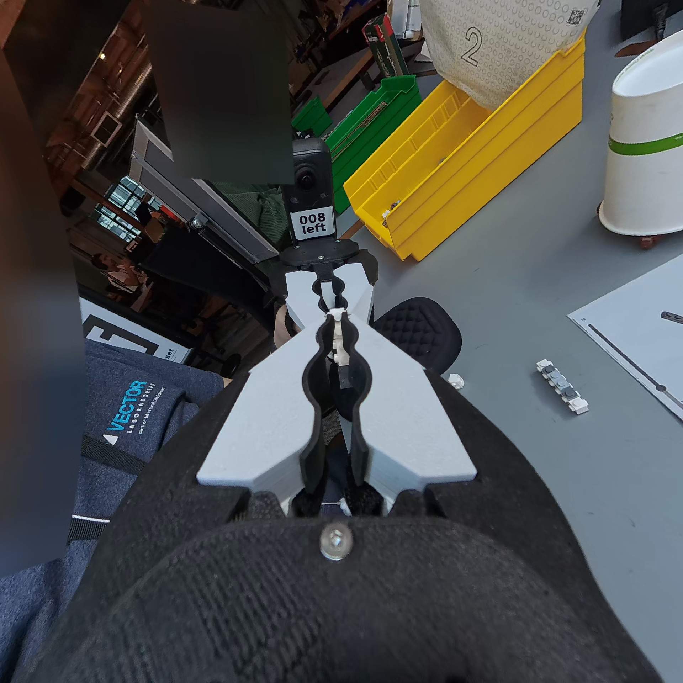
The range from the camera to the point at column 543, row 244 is 13 inches.
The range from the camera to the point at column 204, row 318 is 111 inches.
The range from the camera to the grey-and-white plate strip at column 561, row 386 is 9 inches.
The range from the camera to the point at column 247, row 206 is 31 inches.
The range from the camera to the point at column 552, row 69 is 13 inches.
